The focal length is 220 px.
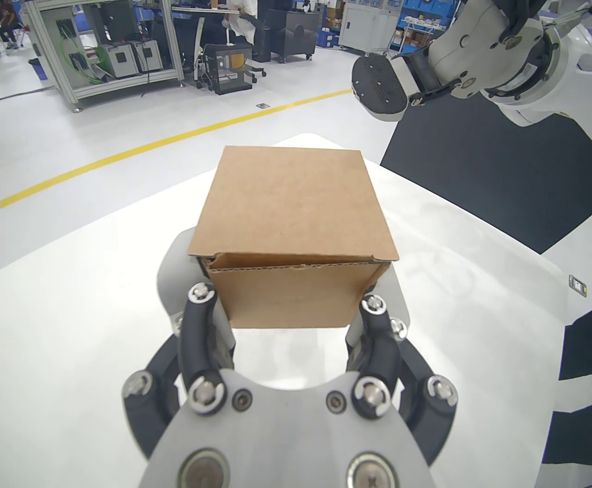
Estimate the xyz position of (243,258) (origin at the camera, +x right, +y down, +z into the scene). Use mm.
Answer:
(-18, 5, 90)

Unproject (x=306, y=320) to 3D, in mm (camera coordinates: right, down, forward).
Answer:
(11, 45, 135)

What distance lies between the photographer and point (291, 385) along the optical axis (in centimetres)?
21.6

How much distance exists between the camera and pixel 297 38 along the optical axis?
3474 millimetres

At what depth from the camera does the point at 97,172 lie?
1.430 metres

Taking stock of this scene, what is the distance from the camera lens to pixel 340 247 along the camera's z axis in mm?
92

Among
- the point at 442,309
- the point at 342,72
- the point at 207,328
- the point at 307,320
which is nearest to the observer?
the point at 207,328

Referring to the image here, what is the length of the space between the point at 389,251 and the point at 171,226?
33.1cm

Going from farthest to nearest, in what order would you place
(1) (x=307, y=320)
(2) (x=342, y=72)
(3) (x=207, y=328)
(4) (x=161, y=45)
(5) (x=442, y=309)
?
1. (2) (x=342, y=72)
2. (4) (x=161, y=45)
3. (5) (x=442, y=309)
4. (1) (x=307, y=320)
5. (3) (x=207, y=328)

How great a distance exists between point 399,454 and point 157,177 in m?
1.735

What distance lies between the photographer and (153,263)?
0.293 meters

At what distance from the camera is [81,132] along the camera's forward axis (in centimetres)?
175.6

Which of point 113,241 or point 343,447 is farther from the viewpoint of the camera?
point 113,241

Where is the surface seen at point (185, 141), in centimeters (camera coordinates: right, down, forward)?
(-83.7, -85.3, 175.3)

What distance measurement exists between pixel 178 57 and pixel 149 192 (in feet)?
6.796

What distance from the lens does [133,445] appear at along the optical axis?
176mm

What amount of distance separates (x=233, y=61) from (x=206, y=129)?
117.9 cm

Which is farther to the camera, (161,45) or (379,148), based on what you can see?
(161,45)

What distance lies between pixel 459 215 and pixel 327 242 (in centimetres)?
43.0

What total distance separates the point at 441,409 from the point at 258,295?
82mm

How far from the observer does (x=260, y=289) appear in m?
0.104

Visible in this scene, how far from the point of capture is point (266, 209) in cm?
10.2
